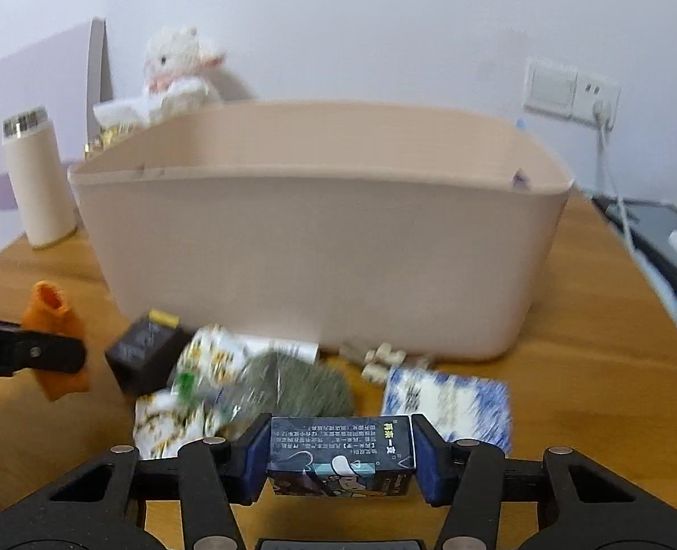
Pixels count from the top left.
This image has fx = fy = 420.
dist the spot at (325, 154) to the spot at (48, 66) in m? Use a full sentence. The vector from the spot at (325, 154) to the spot at (48, 66) has a length of 0.723 m.
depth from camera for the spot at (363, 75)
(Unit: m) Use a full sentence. The picture puts the spot at (363, 75) at a depth of 0.654 m.
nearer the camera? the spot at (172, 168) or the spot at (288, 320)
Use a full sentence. Weighing the spot at (172, 168) against the spot at (288, 320) for camera distance, the nearer is the spot at (288, 320).
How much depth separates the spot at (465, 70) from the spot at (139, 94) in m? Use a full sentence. The distance from the camera to the spot at (139, 94) minus the distance to the spot at (465, 70) comes out to 0.103 m.
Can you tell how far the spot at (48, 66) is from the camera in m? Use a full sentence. The distance from the camera to the spot at (48, 66) comes out to 0.641 m.
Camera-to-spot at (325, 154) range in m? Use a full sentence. From where the picture was taken, the spot at (325, 154) is about 0.370 m away.
